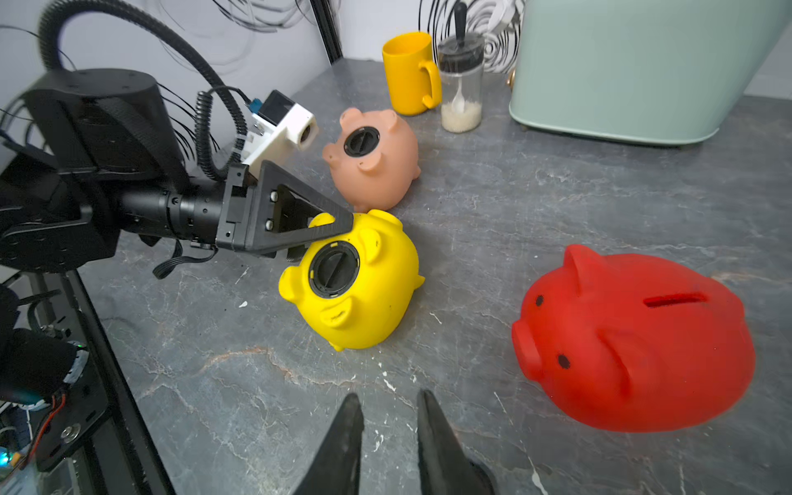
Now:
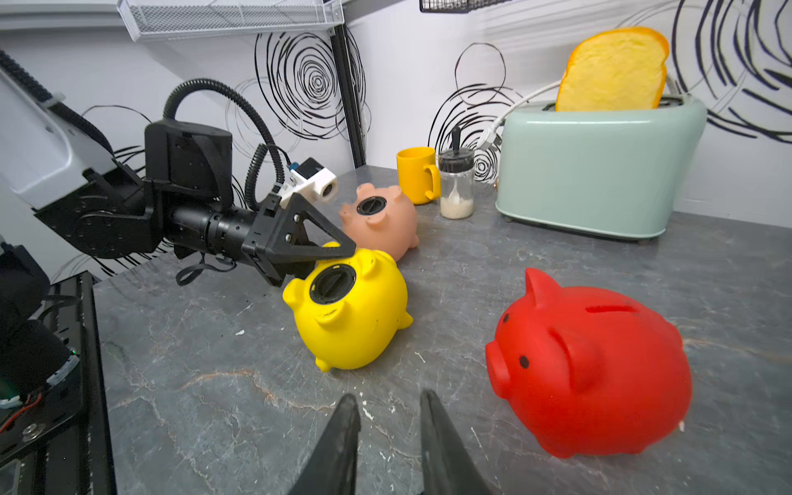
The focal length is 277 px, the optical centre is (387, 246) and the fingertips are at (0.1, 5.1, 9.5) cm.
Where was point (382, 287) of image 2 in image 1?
[392, 270]
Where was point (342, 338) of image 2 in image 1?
[355, 330]
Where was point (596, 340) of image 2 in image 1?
[656, 345]
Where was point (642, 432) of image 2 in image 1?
[686, 418]
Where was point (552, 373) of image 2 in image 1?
[600, 381]
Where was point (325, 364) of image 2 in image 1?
[339, 347]
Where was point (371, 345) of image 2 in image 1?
[386, 325]
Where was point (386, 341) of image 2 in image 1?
[401, 313]
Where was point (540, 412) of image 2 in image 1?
[580, 407]
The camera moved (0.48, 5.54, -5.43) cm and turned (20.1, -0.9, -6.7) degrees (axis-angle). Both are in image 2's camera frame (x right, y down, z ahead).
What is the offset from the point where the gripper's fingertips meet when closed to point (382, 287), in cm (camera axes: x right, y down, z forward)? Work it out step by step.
In image 1: (392, 270)
Lens distortion: small
Corrected for the turn = (392, 270) rotated by (-20.1, 0.9, 6.7) degrees = (388, 376)
Disparity in y = 376 - 287 = 89 px
Pixels from centre = 376 - 246 = 130 px
Depth = (focal length * move down - pixels from centre * move ahead) / disparity = (277 * 5.54 - 130 * (-5.43)) / 89 = (1534.58 - (-705.9)) / 89 = 2240.48 / 89 = 25.2 cm
Right of the camera ≈ -0.4 cm
Down from the camera ≈ 3.5 cm
From the fingertips = (right, down, depth) - fingertips = (-0.4, 3.5, 25.2) - (0.1, 5.1, 9.5) = (-0.5, -1.6, 15.7) cm
Between the fingers? no
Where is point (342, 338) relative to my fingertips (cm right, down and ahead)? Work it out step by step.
In image 1: (355, 330)
Lens distortion: small
Corrected for the turn = (355, 330) rotated by (-20.1, 0.9, 6.7) degrees = (336, 448)
Disparity in y = 448 - 338 = 110 px
Pixels from centre = 448 - 246 = 202 px
Depth = (focal length * move down - pixels from centre * move ahead) / disparity = (277 * 5.54 - 202 * (-5.43)) / 110 = (1534.58 - (-1096.86)) / 110 = 2631.44 / 110 = 23.9 cm
Right of the camera ≈ -3.8 cm
Down from the camera ≈ 7.3 cm
From the fingertips = (right, down, depth) - fingertips = (-3.8, 7.3, 23.9) - (0.1, 5.1, 9.5) = (-3.9, 2.2, 14.4) cm
Between the fingers? no
